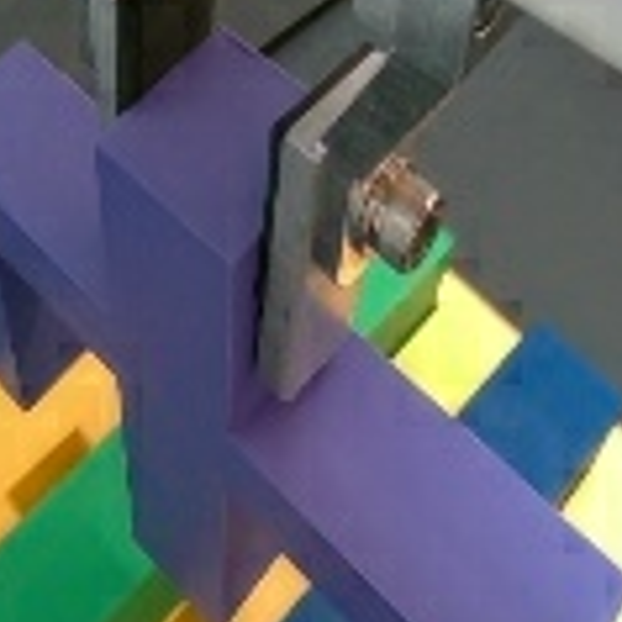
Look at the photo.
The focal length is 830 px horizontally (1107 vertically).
Has pixel (x=445, y=445) got more than 20 cm of space between it and the camera? Write 1 for yes and 0 for no.
Answer:
0
I want to know how far pixel (x=65, y=166) is from the camera.
Answer:
Approx. 18 cm
Which one's nearer, pixel (x=429, y=308) or pixel (x=81, y=13)?
Answer:
Pixel (x=81, y=13)
Pixel (x=550, y=366): less than 50 cm from camera? Write 1 for yes and 0 for no.
Answer:
1
Of pixel (x=366, y=171) and pixel (x=535, y=571), which has the smaller depth?
Answer:
Pixel (x=366, y=171)
Any idea how far pixel (x=535, y=571) is from pixel (x=445, y=445)?
Answer:
Approx. 2 cm
how far apart pixel (x=65, y=166) and pixel (x=429, y=308)
Answer:
Approx. 19 cm
